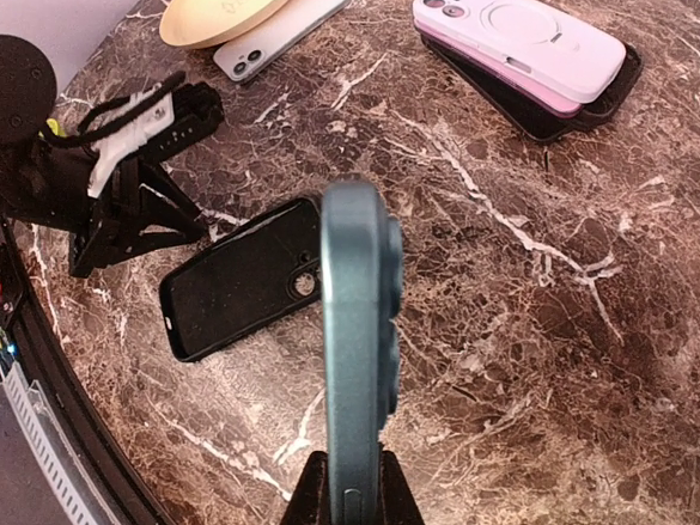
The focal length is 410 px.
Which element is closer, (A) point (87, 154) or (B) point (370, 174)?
(A) point (87, 154)

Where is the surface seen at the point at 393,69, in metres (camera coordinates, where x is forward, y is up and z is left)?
(0.312, 0.158, -0.035)

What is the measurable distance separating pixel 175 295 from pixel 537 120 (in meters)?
0.307

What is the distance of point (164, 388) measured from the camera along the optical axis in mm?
296

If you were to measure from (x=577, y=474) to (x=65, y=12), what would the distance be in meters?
0.822

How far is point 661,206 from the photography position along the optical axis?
221 mm

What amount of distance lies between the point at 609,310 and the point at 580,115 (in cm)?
12.4

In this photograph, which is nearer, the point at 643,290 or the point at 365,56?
the point at 643,290

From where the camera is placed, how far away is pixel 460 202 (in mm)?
266

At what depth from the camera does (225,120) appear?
0.352 metres

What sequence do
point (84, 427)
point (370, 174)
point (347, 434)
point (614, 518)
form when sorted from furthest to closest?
1. point (84, 427)
2. point (370, 174)
3. point (614, 518)
4. point (347, 434)

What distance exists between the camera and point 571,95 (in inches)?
8.41

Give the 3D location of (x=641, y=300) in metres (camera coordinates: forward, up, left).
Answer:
(0.212, -0.024, -0.183)

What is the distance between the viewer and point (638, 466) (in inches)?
7.32

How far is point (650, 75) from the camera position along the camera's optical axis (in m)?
0.244

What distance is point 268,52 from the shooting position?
1.152ft

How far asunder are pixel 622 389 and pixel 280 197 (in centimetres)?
27.4

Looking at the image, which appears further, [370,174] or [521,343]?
[370,174]

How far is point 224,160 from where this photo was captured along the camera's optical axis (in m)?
0.337

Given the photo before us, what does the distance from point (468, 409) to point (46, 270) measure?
458 millimetres

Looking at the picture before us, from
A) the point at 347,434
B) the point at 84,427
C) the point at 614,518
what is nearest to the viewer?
the point at 347,434

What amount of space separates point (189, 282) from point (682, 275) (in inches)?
14.24

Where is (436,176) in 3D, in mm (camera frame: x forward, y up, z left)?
(276, 60, -60)
